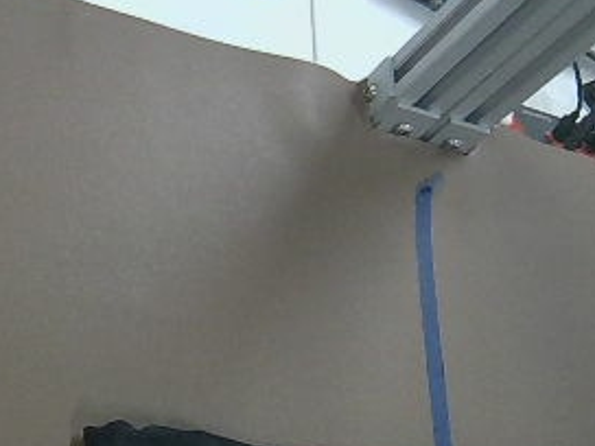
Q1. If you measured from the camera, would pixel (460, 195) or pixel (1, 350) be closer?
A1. It's pixel (1, 350).

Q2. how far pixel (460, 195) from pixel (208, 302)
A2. approx 17.8 centimetres

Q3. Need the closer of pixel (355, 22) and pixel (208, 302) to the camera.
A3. Pixel (208, 302) is nearer the lens.

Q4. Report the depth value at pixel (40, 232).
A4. 43.4 centimetres from the camera.

